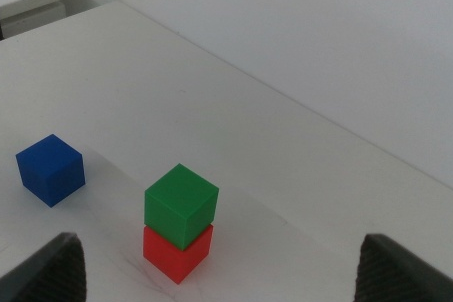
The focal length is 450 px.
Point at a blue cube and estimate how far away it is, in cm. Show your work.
Location: (50, 161)
Endpoints: (34, 144), (69, 194)
Apparent size = √((69 - 34)² + (194 - 144)²) = 61 px
True size ≈ 7.0 cm
Distance from the camera = focal length × true size / apparent size = 450 × 7.0 / 61 = 51.6 cm
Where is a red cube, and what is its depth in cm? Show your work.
Location: (174, 261)
Endpoints: (144, 255), (207, 254)
Apparent size = √((207 - 144)² + (255 - 254)²) = 63 px
True size ≈ 6.6 cm
Distance from the camera = focal length × true size / apparent size = 450 × 6.6 / 63 = 47.1 cm
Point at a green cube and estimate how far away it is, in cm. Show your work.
Location: (181, 197)
Endpoints: (159, 233), (199, 177)
Apparent size = √((199 - 159)² + (233 - 177)²) = 69 px
True size ≈ 6.7 cm
Distance from the camera = focal length × true size / apparent size = 450 × 6.7 / 69 = 43.7 cm
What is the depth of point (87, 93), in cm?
66.8
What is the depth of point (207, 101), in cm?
68.3
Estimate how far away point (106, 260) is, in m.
0.48
